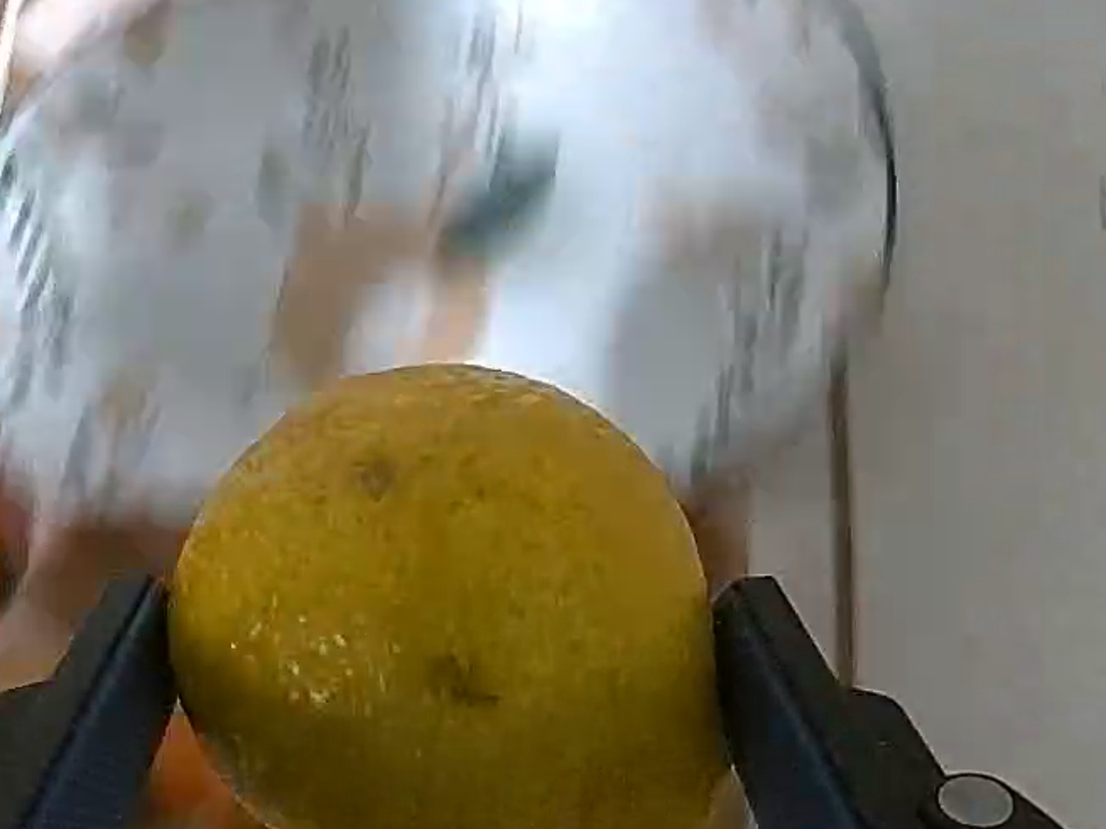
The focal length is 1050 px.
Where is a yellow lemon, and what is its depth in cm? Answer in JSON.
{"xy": [443, 596], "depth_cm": 9.5}
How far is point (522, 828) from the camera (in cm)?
9.3
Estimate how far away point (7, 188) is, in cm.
32.0
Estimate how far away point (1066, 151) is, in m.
0.222
